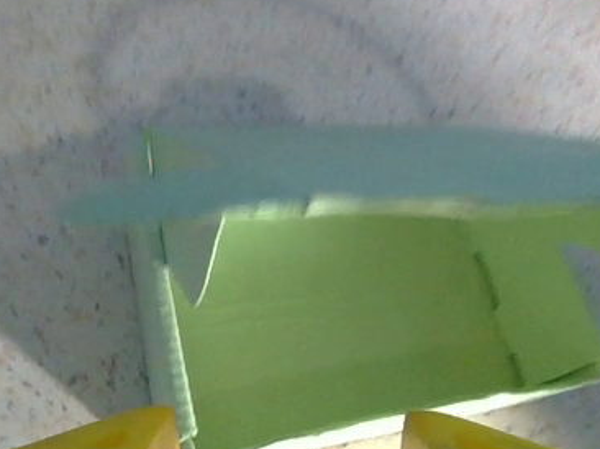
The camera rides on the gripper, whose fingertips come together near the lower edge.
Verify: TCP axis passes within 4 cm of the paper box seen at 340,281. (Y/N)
N
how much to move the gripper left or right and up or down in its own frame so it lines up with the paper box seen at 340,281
2.0 cm right and 6.6 cm down
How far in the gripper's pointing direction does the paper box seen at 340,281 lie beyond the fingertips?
14.4 cm
